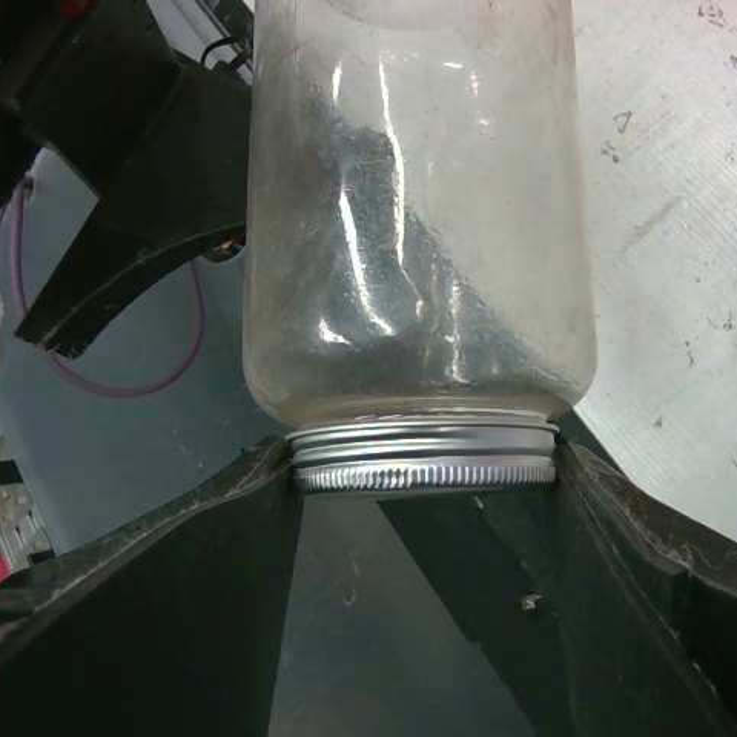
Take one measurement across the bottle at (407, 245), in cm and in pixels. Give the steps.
Real size ≈ 6.1 cm
Edge pixels: (249, 245), (584, 245)
Size in the image = 584 − 249 = 335 px
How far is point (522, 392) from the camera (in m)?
0.110
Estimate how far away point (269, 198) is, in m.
0.120
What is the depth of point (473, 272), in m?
0.109
